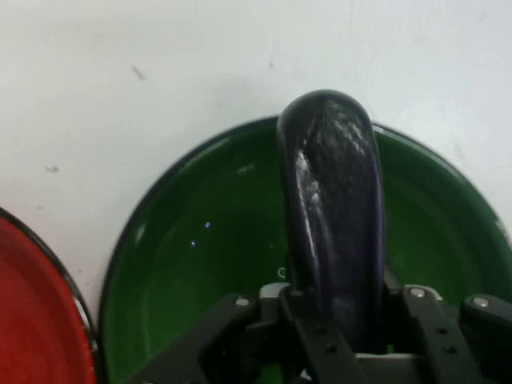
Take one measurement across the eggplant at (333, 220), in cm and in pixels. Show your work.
True size ~ 3.2 cm
Endpoints: (286, 225), (384, 215)
Size in pixels = sqrt((384 - 286)**2 + (225 - 215)**2) = 99 px
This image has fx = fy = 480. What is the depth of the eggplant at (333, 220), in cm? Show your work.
Depth = focal length * true size / size in pixels = 480 * 3.2 / 99 = 15.5 cm
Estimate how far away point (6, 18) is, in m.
0.319
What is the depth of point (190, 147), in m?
0.302
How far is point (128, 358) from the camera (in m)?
0.252
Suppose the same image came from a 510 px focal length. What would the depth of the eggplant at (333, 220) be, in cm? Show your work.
Depth = focal length * true size / size in pixels = 510 * 3.2 / 99 = 16.5 cm
